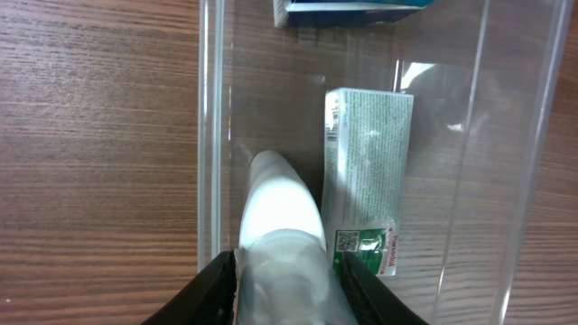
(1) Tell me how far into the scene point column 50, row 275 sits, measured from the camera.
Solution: ~180 millimetres.
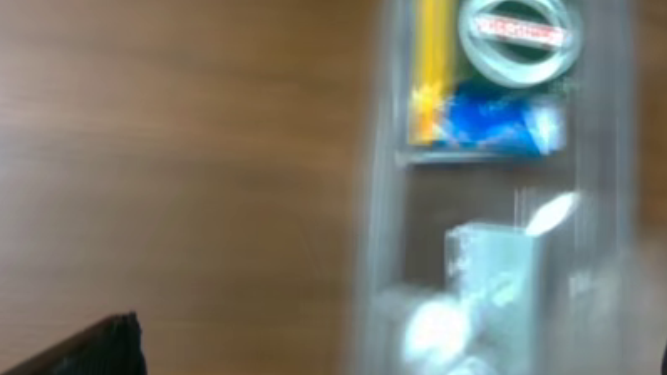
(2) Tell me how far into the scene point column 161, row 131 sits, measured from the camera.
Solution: ~328 millimetres.
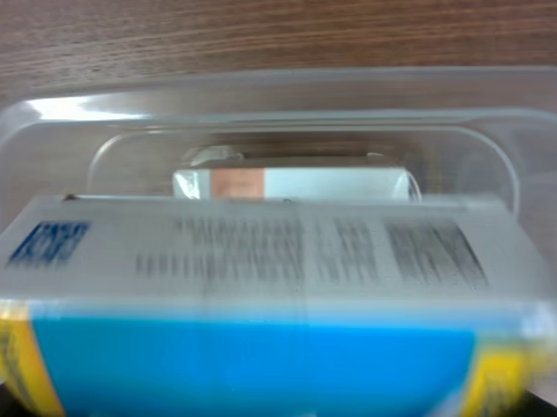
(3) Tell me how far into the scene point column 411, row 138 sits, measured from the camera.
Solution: ~168 millimetres.
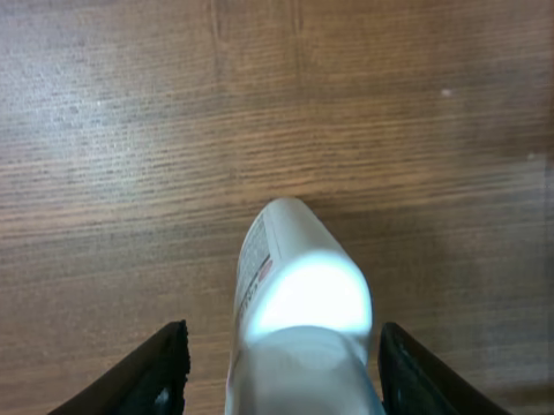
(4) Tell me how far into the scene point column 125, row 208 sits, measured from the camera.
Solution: ~178 millimetres.
